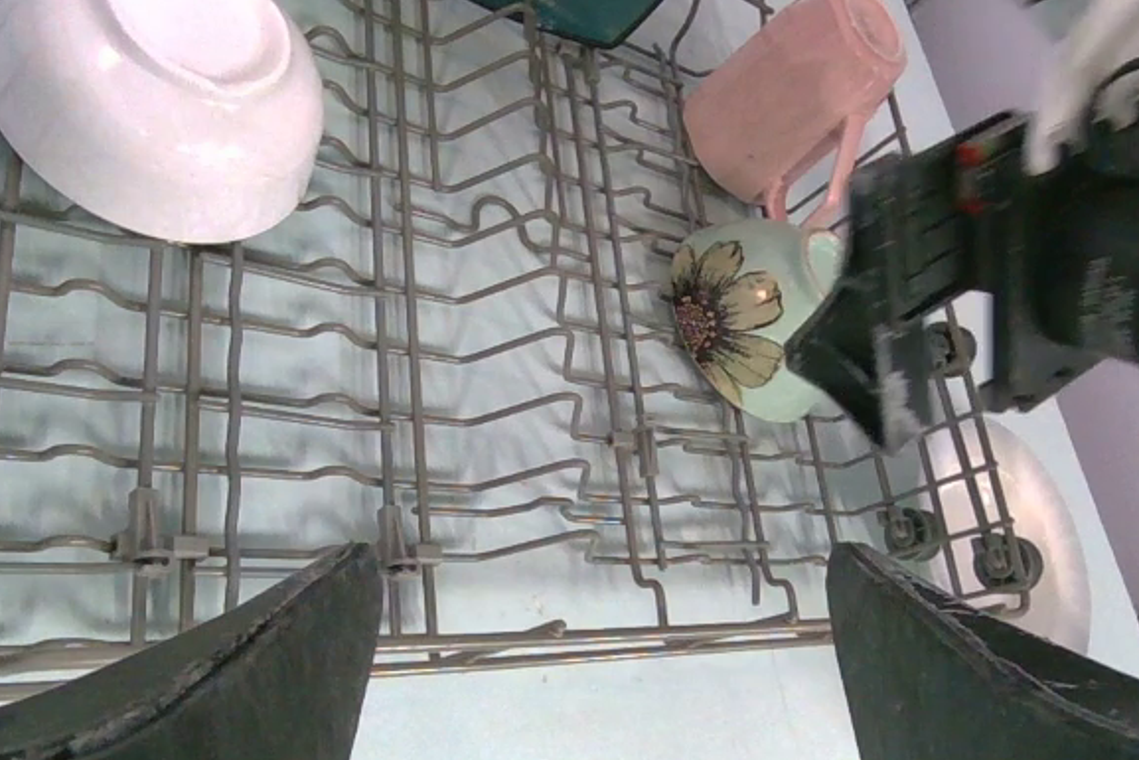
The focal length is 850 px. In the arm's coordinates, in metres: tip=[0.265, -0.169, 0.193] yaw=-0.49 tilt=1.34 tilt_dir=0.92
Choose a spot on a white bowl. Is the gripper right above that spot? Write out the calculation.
White bowl: at (152, 93)
Spot straight below the gripper: (289, 690)
Offset right in the image ≈ -0.085 m
Offset up in the image ≈ 0.169 m
Image right, in the arm's axes = (cos(yaw), sin(yaw)) = (cos(-0.49), sin(-0.49)) = (0.882, -0.471)
Image up, in the arm's axes = (-sin(yaw), cos(yaw)) = (0.471, 0.882)
Move = offset right × image right + offset up × image up = -0.085 × (0.882, -0.471) + 0.169 × (0.471, 0.882) = (0.005, 0.189) m
Goal = tip + move = (0.265, -0.169) + (0.005, 0.189) = (0.270, 0.020) m
Length of the move = √(0.005² + 0.189²) = 0.189 m
Lined up (within 0.02 m)? 0.189 ≥ 0.02, so no
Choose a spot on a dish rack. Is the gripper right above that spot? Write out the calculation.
Dish rack: at (113, 417)
Spot straight below the gripper: (289, 690)
Offset right in the image ≈ -0.071 m
Offset up in the image ≈ 0.082 m
Image right, in the arm's axes = (cos(yaw), sin(yaw)) = (cos(-0.49), sin(-0.49)) = (0.882, -0.471)
Image up, in the arm's axes = (-sin(yaw), cos(yaw)) = (0.471, 0.882)
Move = offset right × image right + offset up × image up = -0.071 × (0.882, -0.471) + 0.082 × (0.471, 0.882) = (-0.024, 0.106) m
Goal = tip + move = (0.265, -0.169) + (-0.024, 0.106) = (0.241, -0.063) m
Length of the move = √((-0.024)² + 0.106²) = 0.109 m
Lined up (within 0.02 m)? 0.109 ≥ 0.02, so no
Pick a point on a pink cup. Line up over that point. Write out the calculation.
Pink cup: at (780, 107)
Spot straight below the gripper: (289, 690)
Offset right in the image ≈ 0.197 m
Offset up in the image ≈ 0.319 m
Image right, in the arm's axes = (cos(yaw), sin(yaw)) = (cos(-0.49), sin(-0.49)) = (0.882, -0.471)
Image up, in the arm's axes = (-sin(yaw), cos(yaw)) = (0.471, 0.882)
Move = offset right × image right + offset up × image up = 0.197 × (0.882, -0.471) + 0.319 × (0.471, 0.882) = (0.324, 0.189) m
Goal = tip + move = (0.265, -0.169) + (0.324, 0.189) = (0.589, 0.020) m
Length of the move = √(0.324² + 0.189²) = 0.375 m
Lined up before moving (within 0.02 m)? 0.375 ≥ 0.02, so no
